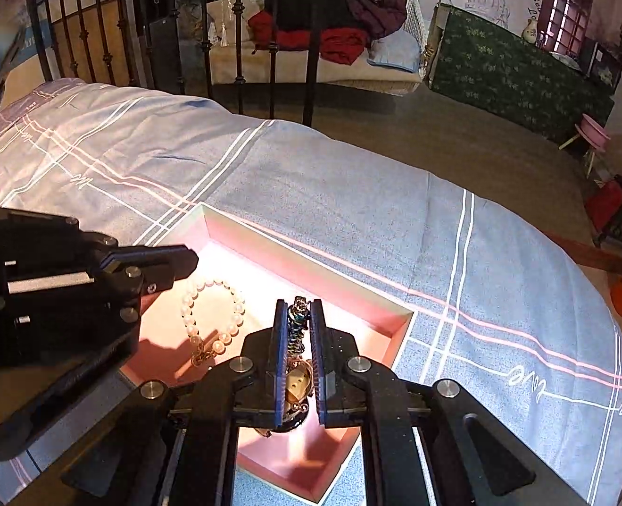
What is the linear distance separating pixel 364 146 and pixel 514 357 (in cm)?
123.4

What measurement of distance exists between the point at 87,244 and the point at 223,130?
0.334 meters

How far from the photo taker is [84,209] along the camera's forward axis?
28.9cm

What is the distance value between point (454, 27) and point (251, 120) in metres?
2.047

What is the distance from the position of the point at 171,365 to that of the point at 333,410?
18.4 cm

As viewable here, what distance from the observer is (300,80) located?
3.817 feet

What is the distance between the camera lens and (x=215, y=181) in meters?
0.335

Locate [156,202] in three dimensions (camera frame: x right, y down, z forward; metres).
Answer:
(-0.185, -0.058, 0.310)

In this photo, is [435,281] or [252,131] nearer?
[435,281]

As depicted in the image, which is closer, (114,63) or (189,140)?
(189,140)

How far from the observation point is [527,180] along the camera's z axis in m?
1.332

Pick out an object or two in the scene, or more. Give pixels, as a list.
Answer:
- watch band [297, 384]

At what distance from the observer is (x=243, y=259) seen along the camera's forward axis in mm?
263

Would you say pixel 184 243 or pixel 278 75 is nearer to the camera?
pixel 184 243

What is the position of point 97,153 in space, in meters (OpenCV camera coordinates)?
(-0.345, -0.156, 0.356)

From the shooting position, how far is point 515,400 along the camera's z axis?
0.631 ft

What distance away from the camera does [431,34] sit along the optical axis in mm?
1657

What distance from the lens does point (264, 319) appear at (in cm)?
23.3
